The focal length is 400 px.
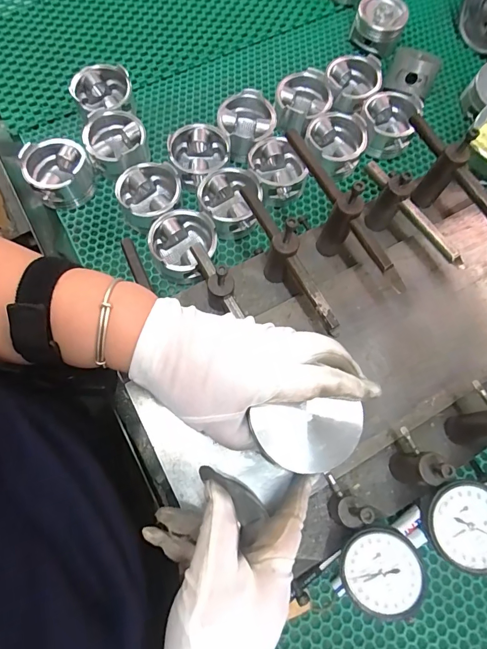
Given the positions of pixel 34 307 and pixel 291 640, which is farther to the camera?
pixel 291 640

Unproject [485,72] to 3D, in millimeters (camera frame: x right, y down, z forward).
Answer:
(351, -367, 573)

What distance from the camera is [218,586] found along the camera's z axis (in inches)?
8.89

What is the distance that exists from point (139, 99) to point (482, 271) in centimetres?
52.0

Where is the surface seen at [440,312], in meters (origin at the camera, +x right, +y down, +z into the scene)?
(0.183, -0.012, 0.378)

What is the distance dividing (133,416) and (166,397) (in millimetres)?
213

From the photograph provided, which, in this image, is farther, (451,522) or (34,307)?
(451,522)

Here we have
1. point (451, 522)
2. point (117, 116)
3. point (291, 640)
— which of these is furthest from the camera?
point (117, 116)

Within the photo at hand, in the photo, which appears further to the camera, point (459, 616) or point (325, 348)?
point (459, 616)

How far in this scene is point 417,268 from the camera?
0.388 meters

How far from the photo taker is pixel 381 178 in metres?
0.379

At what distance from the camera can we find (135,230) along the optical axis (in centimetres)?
51.8

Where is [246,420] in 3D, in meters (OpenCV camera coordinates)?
(0.002, 0.067, 0.284)

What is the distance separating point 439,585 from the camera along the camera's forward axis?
431 mm

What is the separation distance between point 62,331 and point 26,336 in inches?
0.89

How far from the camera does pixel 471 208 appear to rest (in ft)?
1.368

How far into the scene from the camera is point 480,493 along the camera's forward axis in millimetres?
281

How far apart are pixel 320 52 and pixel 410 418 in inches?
24.40

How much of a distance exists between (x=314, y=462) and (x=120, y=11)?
0.741 metres

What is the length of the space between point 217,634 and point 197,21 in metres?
0.789

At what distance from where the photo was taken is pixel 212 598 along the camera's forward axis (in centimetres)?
22.2

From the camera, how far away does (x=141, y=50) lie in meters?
0.611

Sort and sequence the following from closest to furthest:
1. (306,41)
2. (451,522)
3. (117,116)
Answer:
(451,522) < (117,116) < (306,41)
